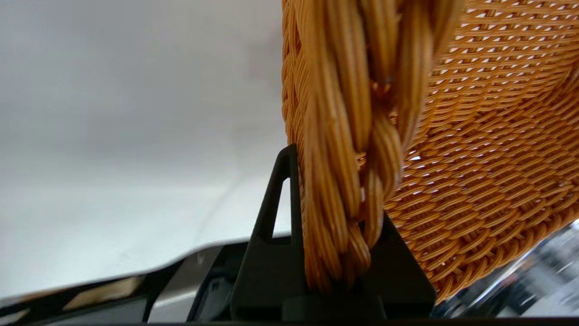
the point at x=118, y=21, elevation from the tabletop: 0mm
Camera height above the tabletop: 188mm
